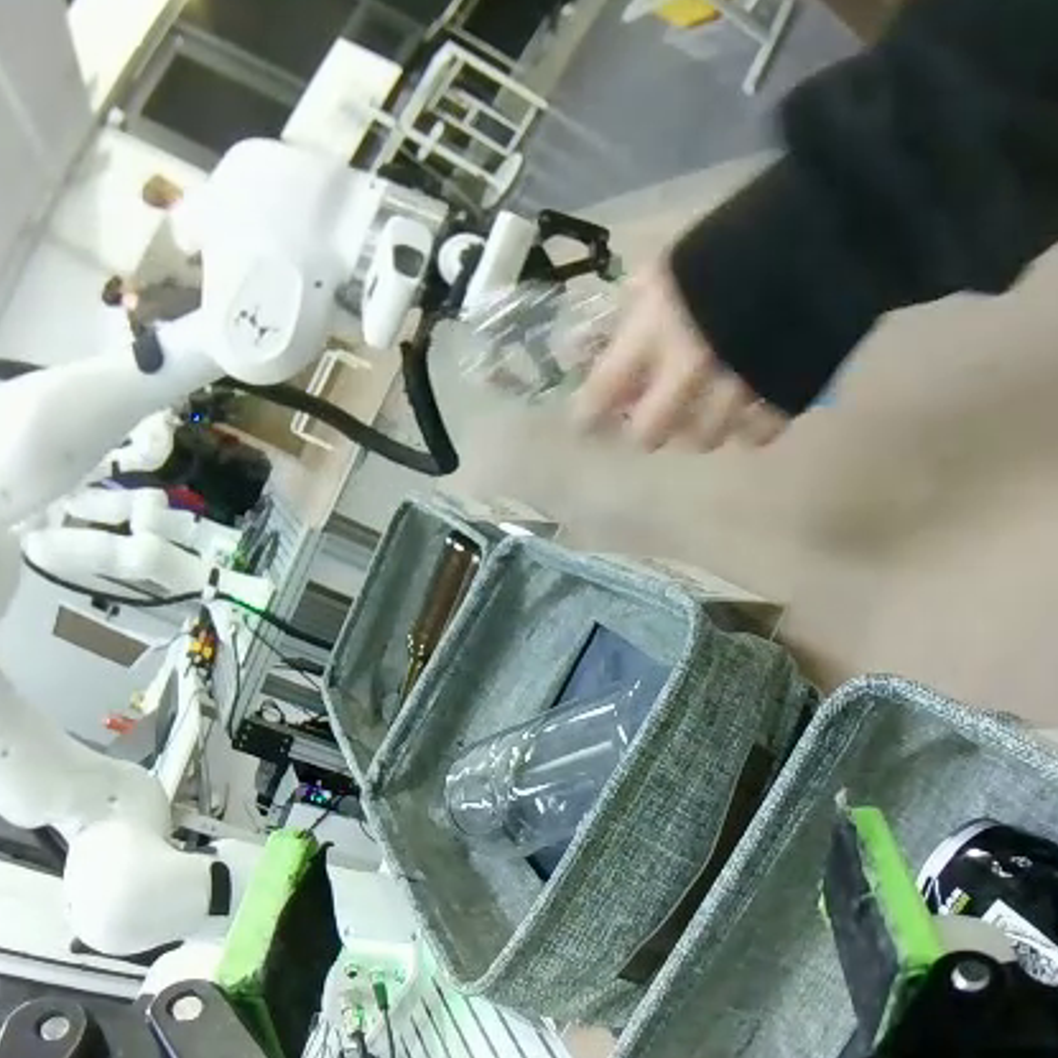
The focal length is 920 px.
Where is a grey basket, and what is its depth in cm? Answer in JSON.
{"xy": [531, 944], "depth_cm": 39.8}
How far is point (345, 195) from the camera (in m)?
0.62
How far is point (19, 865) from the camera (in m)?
3.81
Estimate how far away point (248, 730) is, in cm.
228.9
